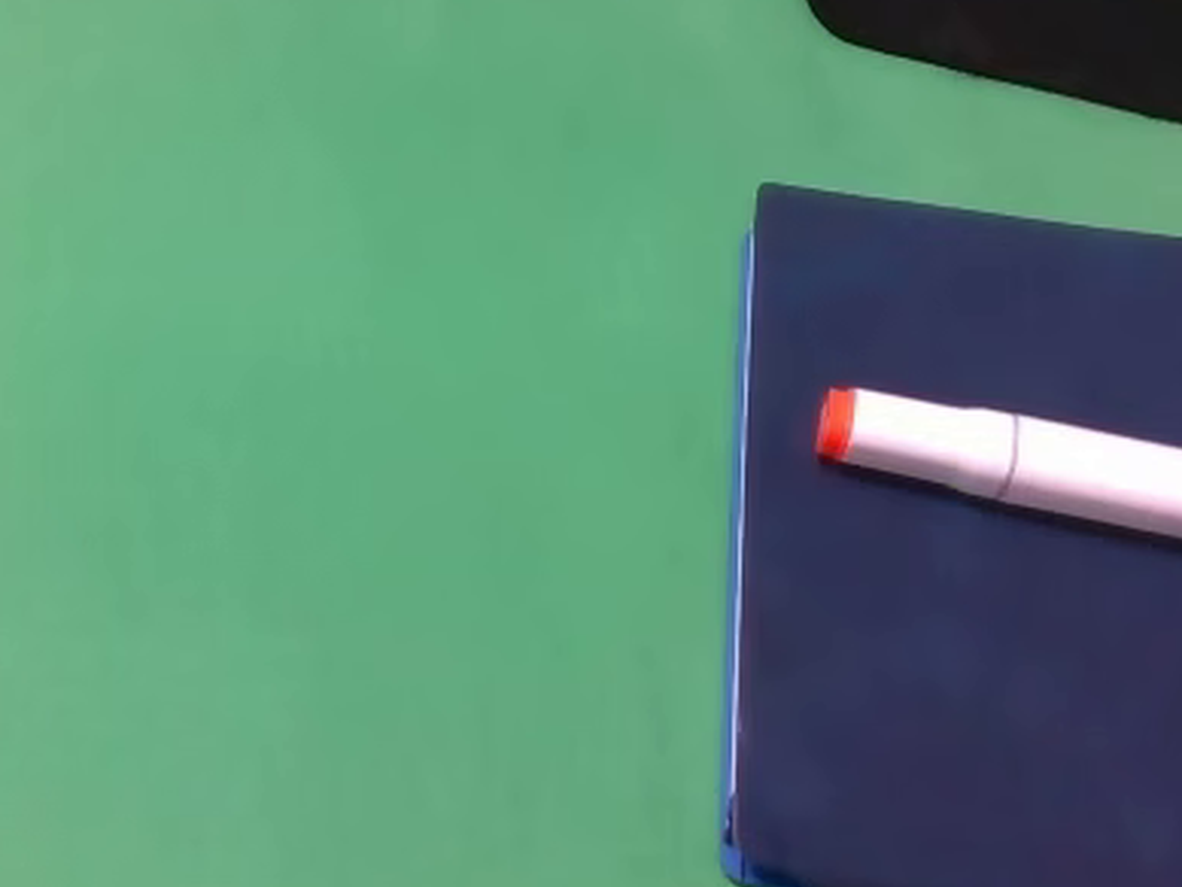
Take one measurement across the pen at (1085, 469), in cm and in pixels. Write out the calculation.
Actual size ≈ 1.7 cm
Edge pixels: (1076, 516), (1093, 433)
Apparent size = √((1093 − 1076)² + (516 − 433)²) = 85 px
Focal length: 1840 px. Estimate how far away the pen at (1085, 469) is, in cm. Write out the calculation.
Depth = focal length × actual size ÷ apparent size = 1840 × 1.7 ÷ 85 = 36.8 cm
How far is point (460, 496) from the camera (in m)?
0.394
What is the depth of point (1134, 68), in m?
0.462
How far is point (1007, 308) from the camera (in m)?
0.408
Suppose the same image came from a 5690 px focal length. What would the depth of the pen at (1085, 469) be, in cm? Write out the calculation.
Depth = focal length × actual size ÷ apparent size = 5690 × 1.7 ÷ 85 = 113.8 cm
